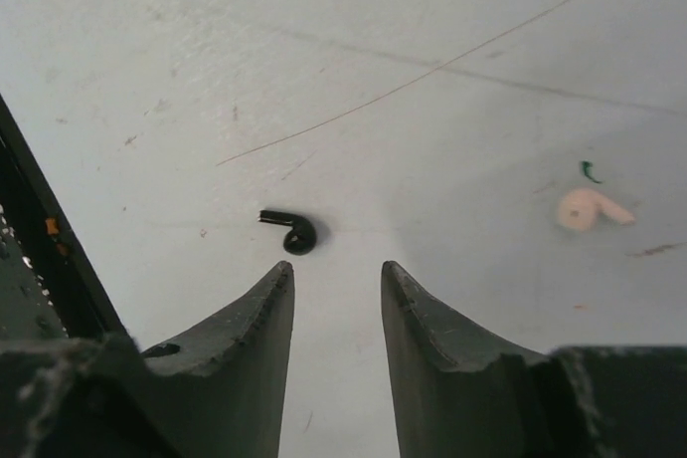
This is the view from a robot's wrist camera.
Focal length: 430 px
Prompt: Depth to the black earbud at 300,239, please.
Response: Around 206 millimeters.

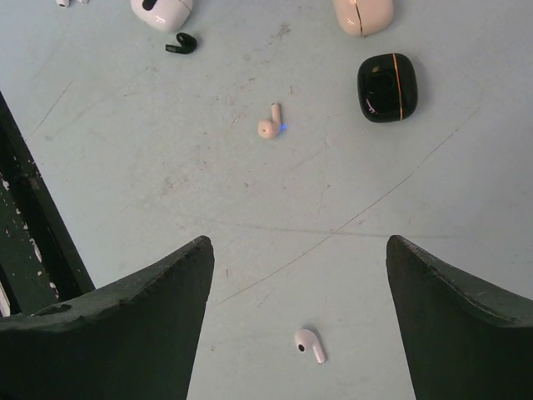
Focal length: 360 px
Prompt: Depth to the black earbud at 186,46, please.
Response: Around 319 millimeters.

